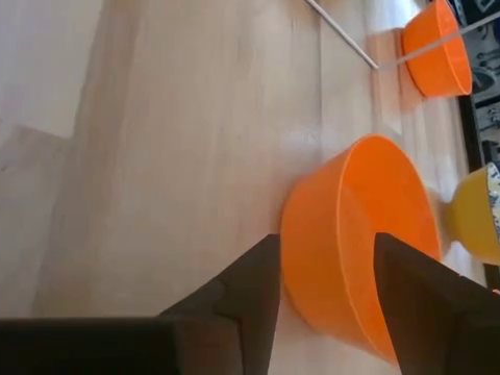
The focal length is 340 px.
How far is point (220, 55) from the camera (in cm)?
16.8
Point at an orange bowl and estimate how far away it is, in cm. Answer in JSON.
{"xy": [361, 198], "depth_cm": 23.1}
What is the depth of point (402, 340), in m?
0.083
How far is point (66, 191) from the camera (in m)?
0.106
